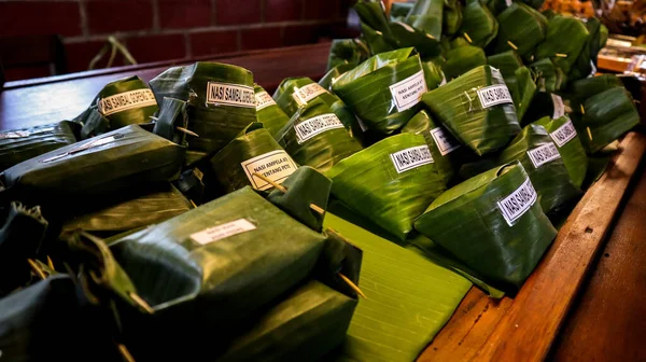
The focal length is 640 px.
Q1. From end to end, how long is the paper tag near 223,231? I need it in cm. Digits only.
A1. 4.1

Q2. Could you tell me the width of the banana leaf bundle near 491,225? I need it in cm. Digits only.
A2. 10.9

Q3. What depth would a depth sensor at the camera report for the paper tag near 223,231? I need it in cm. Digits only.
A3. 41.3

